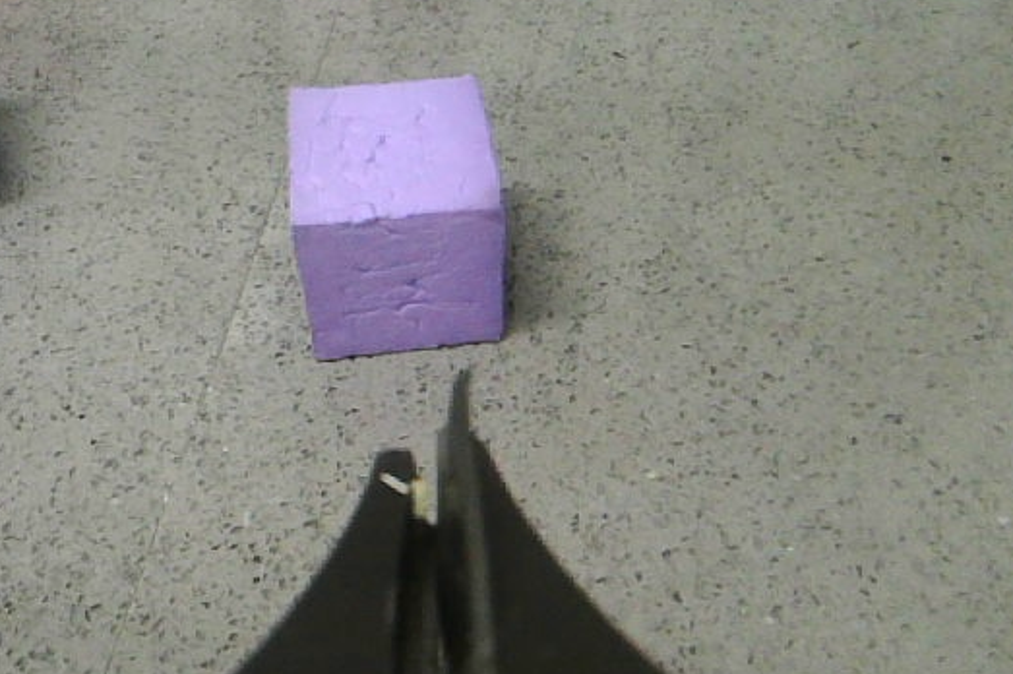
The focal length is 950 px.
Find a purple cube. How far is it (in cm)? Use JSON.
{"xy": [394, 173], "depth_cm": 26.4}
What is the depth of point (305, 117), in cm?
28.2
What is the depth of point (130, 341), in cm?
30.4
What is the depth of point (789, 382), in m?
0.281
